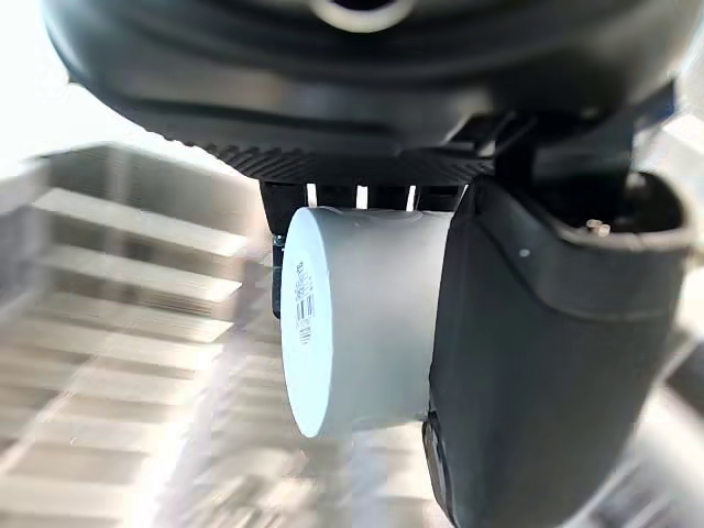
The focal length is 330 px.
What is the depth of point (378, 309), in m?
0.072
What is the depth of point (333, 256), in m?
0.074
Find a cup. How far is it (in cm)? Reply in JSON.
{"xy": [363, 319], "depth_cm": 7.1}
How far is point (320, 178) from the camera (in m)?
0.084
